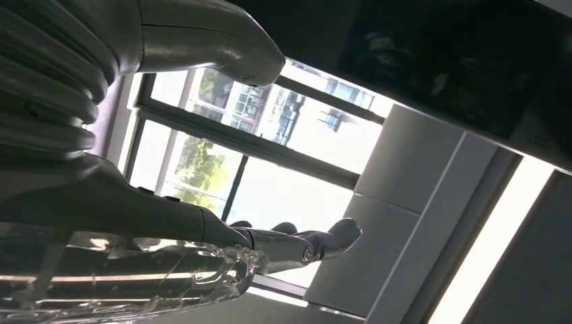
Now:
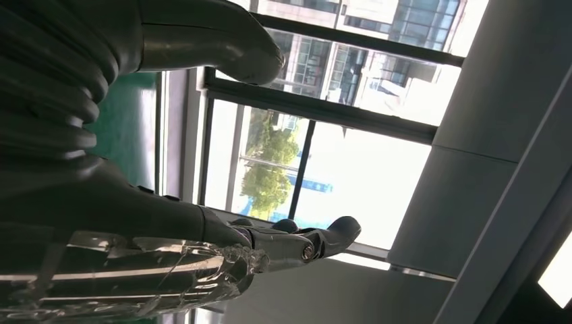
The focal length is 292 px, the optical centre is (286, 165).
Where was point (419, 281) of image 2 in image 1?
[335, 318]
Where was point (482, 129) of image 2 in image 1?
[395, 181]
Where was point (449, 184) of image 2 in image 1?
[365, 228]
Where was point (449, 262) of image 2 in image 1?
[359, 301]
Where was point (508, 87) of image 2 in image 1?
[416, 148]
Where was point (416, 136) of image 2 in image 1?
[340, 180]
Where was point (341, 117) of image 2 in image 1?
[274, 155]
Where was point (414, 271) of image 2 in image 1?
[330, 309]
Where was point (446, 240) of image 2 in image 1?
[358, 280]
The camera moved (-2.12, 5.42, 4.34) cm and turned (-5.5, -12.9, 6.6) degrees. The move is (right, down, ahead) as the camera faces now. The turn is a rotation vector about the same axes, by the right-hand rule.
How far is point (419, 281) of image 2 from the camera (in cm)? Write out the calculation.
Same point in image 1: (335, 318)
Lens distortion: small
With the camera's turn undone = (335, 318) rotated by (5.5, 12.9, -6.6) degrees = (419, 283)
Disparity in y = 283 - 281 = 2 px, too small to triangulate
Depth by eye ≈ 321.5 cm
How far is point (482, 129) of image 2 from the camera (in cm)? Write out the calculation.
Same point in image 1: (395, 181)
Lens distortion: small
With the camera's turn undone = (395, 181) rotated by (5.5, 12.9, -6.6) degrees = (478, 135)
Disparity in y = 135 - 129 = 6 px, too small to triangulate
Depth by eye ≈ 261.4 cm
